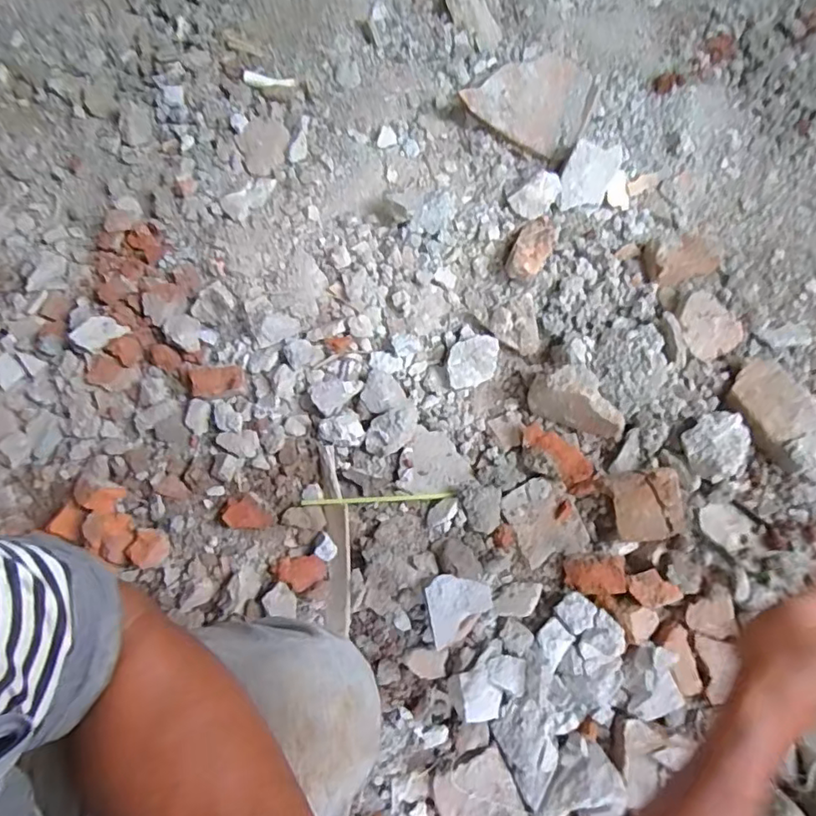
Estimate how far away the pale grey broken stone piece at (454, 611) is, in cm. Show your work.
Edge pixels: (441, 574), (441, 650)
Real size ≈ 8.8 cm
Apparent size = 650 - 574 = 76 px
Focal length ≈ 550 px
Depth = focal length * real size / apparent size = 550 * 8.8 / 76 = 63.7 cm
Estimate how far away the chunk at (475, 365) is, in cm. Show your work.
Edge pixels: (474, 335), (473, 388)
Real size ≈ 7.3 cm
Apparent size = sqrt((474 - 473)^2 + (388 - 335)^2) = 53 px
Depth = focal length * real size / apparent size = 550 * 7.3 / 53 = 75.8 cm
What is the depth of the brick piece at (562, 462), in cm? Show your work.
Edge pixels: (527, 424), (593, 490)
Real size ≈ 12.0 cm
Apparent size = sqrt((593 - 527)^2 + (490 - 424)^2) = 93 px
Depth = focal length * real size / apparent size = 550 * 12.0 / 93 = 71.0 cm
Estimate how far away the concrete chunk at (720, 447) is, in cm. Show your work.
Edge pixels: (715, 411), (715, 483)
Real size ≈ 8.9 cm
Apparent size = 483 - 411 = 72 px
Depth = focal length * real size / apparent size = 550 * 8.9 / 72 = 68.0 cm
